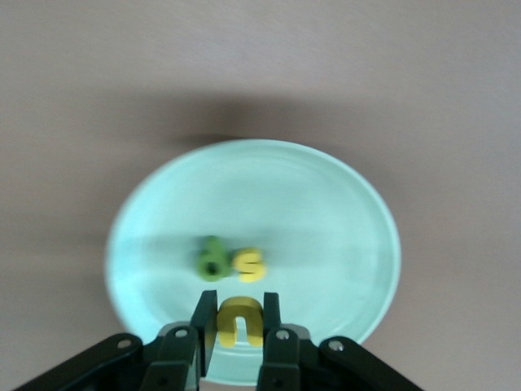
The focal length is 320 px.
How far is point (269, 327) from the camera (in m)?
0.12
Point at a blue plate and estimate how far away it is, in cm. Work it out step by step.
Pixel: (282, 199)
Endpoints: (109, 240), (398, 242)
Span in pixels = √((398 − 109)² + (242 − 240)²) = 289 px
Actual span ≈ 19.2 cm
Distance = focal length × actual span / span in pixels = 320 × 19.2 / 289 = 21.3 cm
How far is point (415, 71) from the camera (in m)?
0.20
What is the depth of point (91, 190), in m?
0.22
